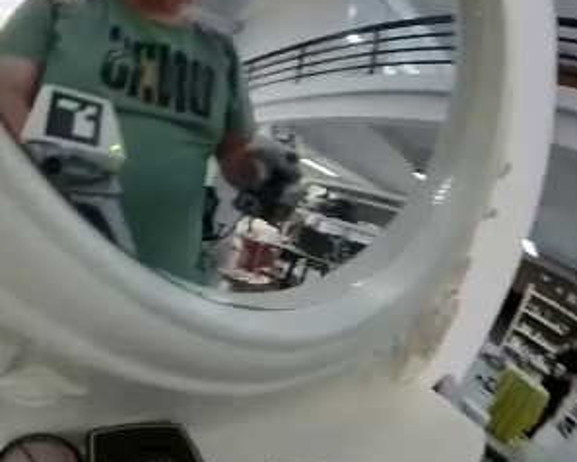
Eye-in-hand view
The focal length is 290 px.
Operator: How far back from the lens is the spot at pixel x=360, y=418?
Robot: 280 mm
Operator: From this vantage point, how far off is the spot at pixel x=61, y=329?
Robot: 83 mm
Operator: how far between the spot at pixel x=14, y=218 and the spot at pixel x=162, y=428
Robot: 148 mm
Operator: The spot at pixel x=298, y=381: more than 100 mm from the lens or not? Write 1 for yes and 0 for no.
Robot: 1
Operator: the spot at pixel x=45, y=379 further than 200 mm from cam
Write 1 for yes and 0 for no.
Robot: 0
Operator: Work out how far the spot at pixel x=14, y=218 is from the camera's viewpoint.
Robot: 69 mm
